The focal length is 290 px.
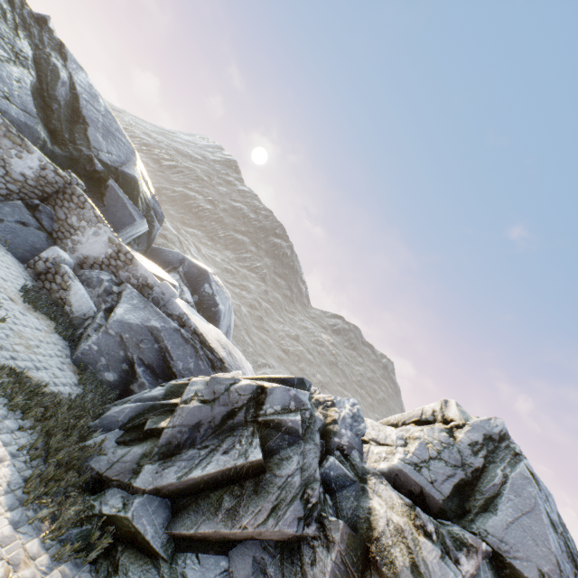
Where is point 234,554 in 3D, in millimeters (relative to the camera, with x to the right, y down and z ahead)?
(-956, 4652, 5055)

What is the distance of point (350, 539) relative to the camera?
477cm

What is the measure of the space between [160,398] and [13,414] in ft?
9.65

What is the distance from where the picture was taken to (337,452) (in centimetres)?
652

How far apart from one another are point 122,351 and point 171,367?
60.6 inches

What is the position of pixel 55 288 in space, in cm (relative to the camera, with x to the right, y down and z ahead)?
(-807, -2, 999)

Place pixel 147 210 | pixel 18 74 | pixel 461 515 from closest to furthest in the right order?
1. pixel 461 515
2. pixel 18 74
3. pixel 147 210

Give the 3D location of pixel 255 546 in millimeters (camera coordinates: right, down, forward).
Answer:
(-604, 4600, 5156)

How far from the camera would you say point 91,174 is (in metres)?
14.2

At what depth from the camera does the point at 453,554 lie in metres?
4.61

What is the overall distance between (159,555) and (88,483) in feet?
6.35

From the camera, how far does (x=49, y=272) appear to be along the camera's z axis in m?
10.2

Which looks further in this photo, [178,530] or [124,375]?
[124,375]

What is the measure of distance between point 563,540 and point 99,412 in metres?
10.0

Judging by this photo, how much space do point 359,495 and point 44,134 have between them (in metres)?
17.3

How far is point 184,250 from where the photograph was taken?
1725 inches

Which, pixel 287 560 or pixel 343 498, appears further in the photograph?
pixel 343 498

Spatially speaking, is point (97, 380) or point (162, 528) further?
point (97, 380)

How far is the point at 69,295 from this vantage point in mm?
9938

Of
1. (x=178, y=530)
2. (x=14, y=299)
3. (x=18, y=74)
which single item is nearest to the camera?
(x=178, y=530)

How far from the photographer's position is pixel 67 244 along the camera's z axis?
11.2m

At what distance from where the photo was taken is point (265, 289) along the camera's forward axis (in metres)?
78.8

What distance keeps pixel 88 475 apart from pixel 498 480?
7.93 m
